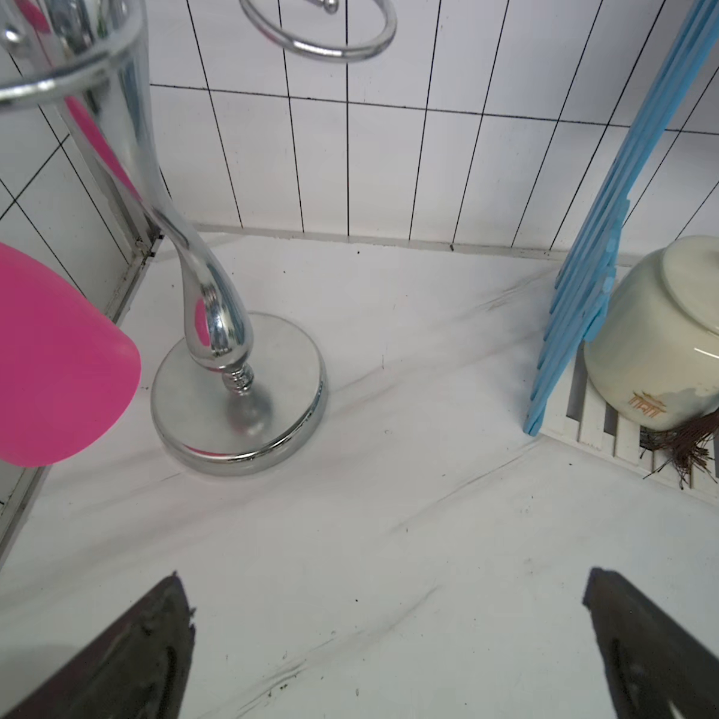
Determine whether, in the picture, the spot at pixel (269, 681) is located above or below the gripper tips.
Below
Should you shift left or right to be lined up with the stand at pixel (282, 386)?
Left
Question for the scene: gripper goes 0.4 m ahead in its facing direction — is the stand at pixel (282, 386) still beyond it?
No
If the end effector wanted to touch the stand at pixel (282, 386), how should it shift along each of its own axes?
Left 0.080 m, down 0.084 m and forward 0.233 m
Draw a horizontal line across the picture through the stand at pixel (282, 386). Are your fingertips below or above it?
Below
